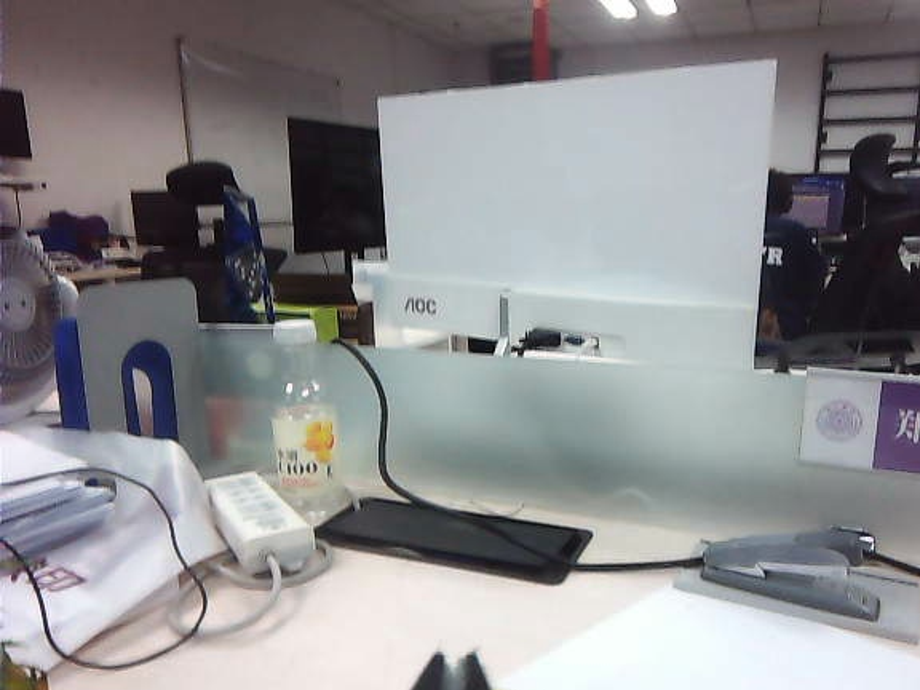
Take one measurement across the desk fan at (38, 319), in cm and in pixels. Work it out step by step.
True span ≈ 20.3 cm
Edge pixels: (38, 246), (38, 404)
Apparent span = 404 - 246 = 158 px
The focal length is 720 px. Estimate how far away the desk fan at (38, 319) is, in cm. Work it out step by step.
Depth = focal length · true span / apparent span = 720 · 20.3 / 158 = 92.5 cm
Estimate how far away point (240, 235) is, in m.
1.001
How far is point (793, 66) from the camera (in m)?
6.495
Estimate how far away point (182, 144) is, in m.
4.753
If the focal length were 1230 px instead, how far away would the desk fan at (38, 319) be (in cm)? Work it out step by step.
Depth = focal length · true span / apparent span = 1230 · 20.3 / 158 = 158.0 cm
